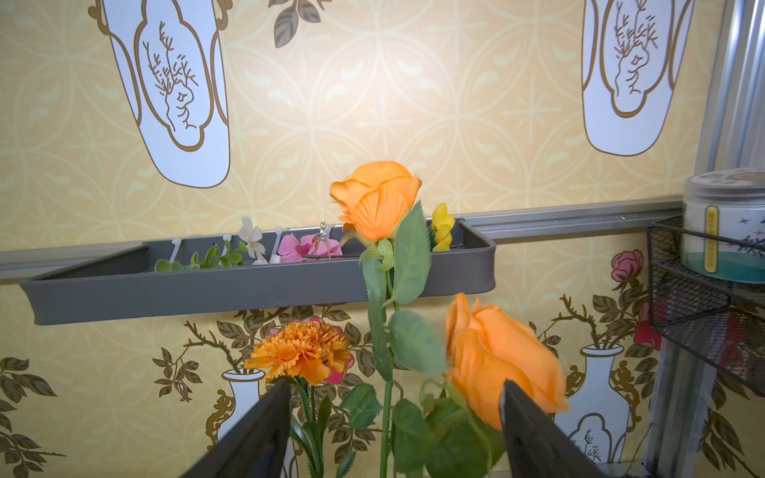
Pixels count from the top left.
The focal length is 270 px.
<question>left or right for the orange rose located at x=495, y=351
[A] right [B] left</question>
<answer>A</answer>
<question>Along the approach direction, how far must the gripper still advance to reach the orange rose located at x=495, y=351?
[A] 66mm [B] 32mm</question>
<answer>B</answer>
